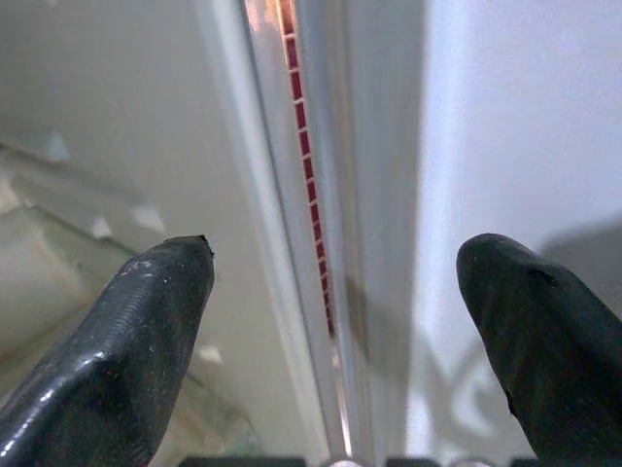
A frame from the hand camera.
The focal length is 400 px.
Let me know the depth of the point at (468, 125). 13.6 cm from the camera.
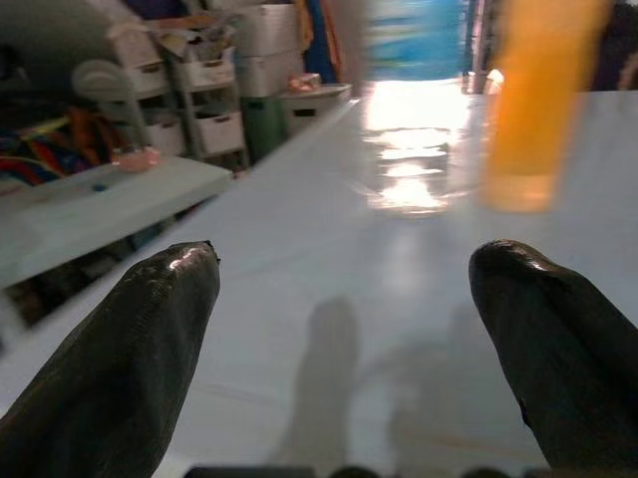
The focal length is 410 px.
Let me know the depth of the point at (540, 287). 7.4 cm from the camera.
